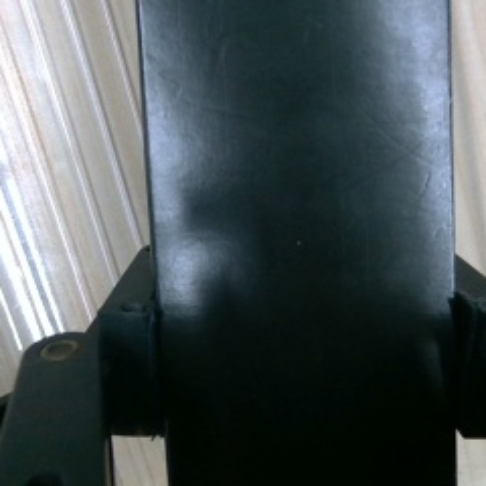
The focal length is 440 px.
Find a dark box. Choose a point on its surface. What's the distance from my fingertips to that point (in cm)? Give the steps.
Where the fingertips would meet: pixel (287, 268), depth: about 11.2 cm
Dark box: pixel (294, 203), depth: about 7.3 cm
Forward = object depth - fingertip depth = 7.3 - 11.2 = -3.9 cm
Right of the fingertips: about -0.2 cm
Down from the fingertips: about -1.3 cm
Distance = sqrt(forward^2 + right^2 + down^2) = sqrt((-3.9)^2 + (-0.2)^2 + (-1.3)^2) = 4.1 cm
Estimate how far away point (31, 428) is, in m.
0.052
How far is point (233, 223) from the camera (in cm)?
7.4
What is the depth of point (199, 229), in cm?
7.4
